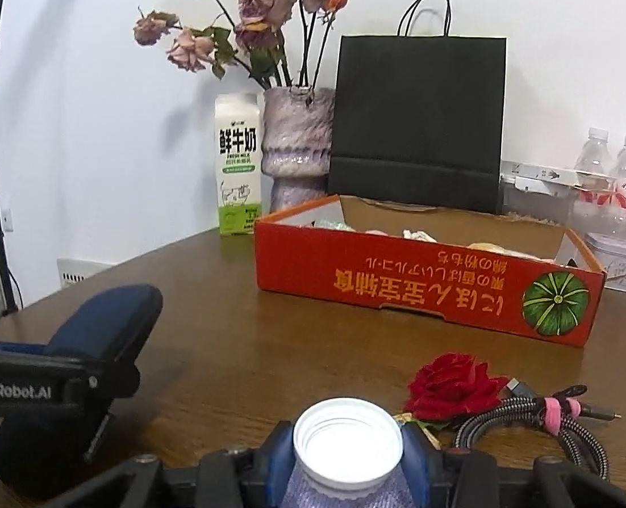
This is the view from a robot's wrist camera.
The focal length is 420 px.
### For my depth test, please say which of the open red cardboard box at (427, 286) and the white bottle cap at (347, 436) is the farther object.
the open red cardboard box

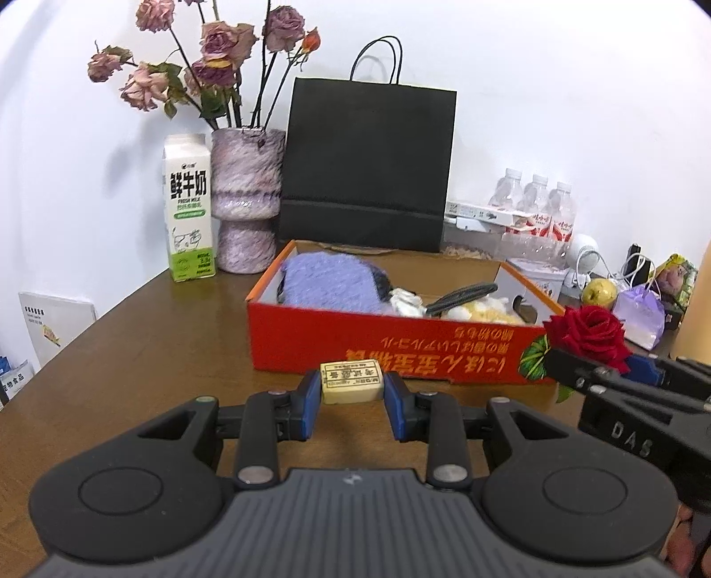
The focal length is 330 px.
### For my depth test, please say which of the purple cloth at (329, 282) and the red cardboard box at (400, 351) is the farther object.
the purple cloth

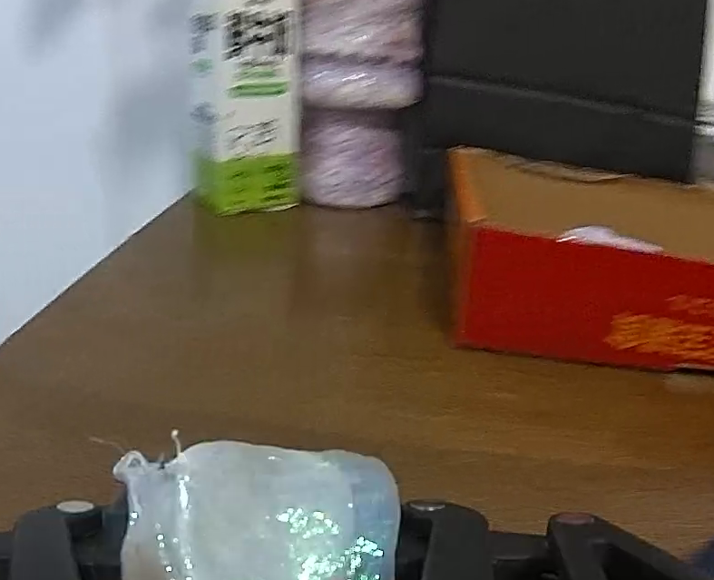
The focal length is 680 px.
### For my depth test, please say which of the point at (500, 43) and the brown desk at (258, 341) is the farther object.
the point at (500, 43)

